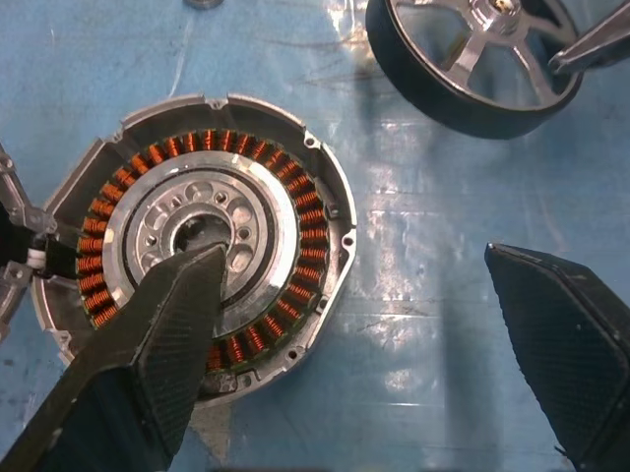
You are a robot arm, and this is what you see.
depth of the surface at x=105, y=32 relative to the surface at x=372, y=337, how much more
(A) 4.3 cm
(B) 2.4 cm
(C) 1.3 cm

A

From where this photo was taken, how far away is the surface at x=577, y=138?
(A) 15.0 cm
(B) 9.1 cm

A

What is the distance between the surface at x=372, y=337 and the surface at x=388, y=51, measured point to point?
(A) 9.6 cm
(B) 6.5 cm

A

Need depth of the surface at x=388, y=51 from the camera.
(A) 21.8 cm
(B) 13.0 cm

B

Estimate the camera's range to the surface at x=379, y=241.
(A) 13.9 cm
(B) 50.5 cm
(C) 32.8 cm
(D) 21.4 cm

A

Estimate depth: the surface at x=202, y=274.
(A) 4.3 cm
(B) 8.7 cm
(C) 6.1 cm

B

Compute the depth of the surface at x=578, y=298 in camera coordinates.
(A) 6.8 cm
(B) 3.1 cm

A

